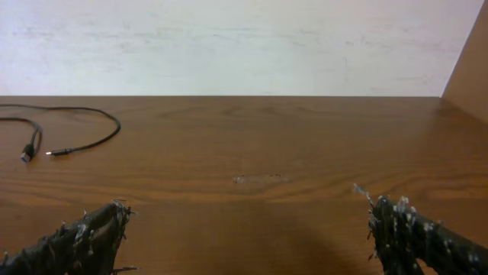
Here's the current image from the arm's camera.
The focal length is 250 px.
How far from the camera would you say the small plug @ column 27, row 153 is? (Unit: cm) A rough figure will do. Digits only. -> 38
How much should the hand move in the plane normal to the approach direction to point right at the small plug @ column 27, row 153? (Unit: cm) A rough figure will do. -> 34 left, then 11 down
